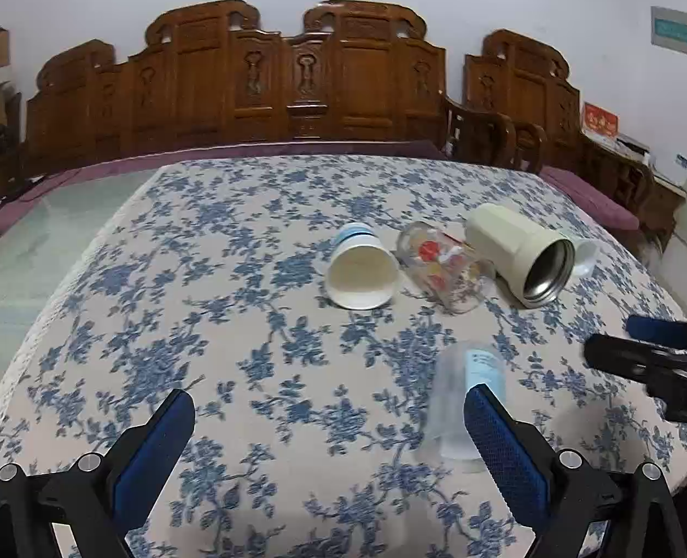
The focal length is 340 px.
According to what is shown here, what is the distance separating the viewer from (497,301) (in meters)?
0.357

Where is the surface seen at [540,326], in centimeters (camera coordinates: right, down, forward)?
(22.0, 5.0, 32.6)

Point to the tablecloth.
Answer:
(222, 307)

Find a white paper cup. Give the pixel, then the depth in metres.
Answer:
(362, 274), 0.319 metres

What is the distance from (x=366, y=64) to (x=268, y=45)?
0.416 meters

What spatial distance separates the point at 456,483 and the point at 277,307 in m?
0.230

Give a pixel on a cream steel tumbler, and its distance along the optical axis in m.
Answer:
(523, 255), 0.319 m

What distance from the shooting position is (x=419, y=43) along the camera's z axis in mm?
1174

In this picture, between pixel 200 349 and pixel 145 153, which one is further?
pixel 145 153

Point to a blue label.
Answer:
(486, 370)

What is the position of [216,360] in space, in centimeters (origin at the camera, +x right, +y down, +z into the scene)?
(-11.0, 7.0, 27.0)

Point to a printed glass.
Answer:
[443,266]

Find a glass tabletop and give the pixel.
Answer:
[3, 285]

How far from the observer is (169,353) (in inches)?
10.62

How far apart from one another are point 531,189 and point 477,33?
1.051 meters

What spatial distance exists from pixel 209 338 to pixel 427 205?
0.417 meters

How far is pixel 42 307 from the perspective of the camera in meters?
0.300

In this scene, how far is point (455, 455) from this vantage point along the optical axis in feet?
0.694

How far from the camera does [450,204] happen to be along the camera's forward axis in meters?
0.567

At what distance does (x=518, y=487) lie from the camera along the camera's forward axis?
2.69 inches

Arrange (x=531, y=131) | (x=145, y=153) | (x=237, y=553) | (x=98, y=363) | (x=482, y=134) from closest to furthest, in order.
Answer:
(x=237, y=553)
(x=98, y=363)
(x=531, y=131)
(x=482, y=134)
(x=145, y=153)

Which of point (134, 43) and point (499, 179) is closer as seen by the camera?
point (499, 179)

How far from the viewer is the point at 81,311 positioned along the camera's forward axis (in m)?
0.300
